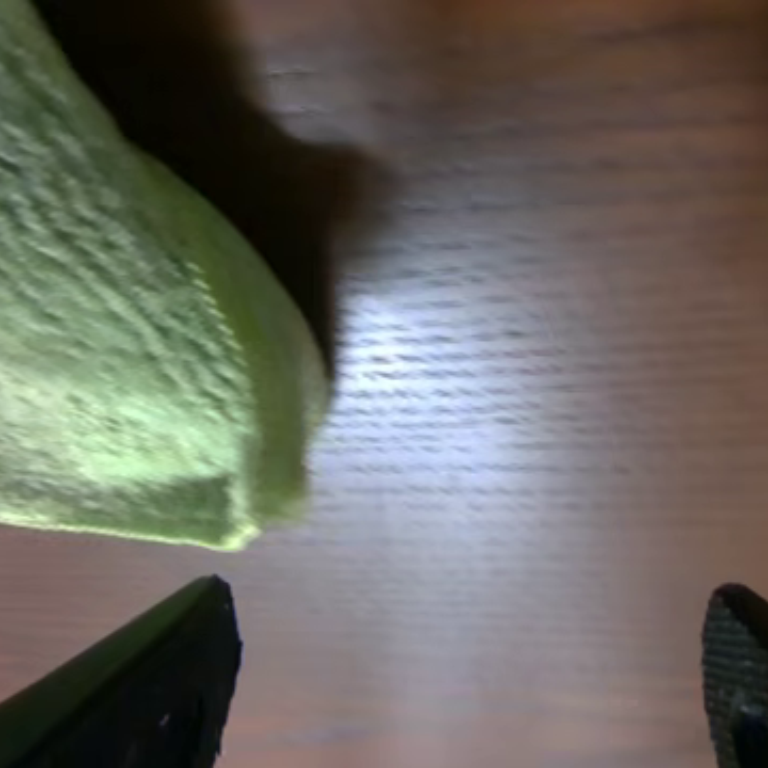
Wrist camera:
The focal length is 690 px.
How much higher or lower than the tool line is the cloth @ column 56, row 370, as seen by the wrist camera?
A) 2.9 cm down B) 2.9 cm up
B
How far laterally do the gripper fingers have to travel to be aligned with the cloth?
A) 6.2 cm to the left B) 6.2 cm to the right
A
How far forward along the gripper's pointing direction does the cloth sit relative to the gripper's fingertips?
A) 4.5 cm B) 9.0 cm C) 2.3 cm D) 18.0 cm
C
